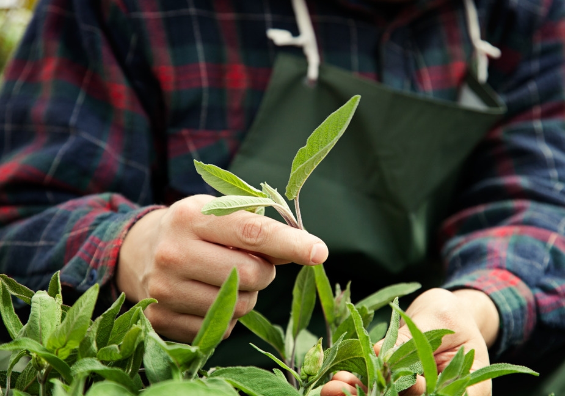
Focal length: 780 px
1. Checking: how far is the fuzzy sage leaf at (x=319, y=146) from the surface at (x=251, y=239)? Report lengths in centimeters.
11.3 cm.
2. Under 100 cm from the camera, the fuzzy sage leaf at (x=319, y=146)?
Yes.
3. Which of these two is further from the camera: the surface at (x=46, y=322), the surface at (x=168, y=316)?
The surface at (x=168, y=316).
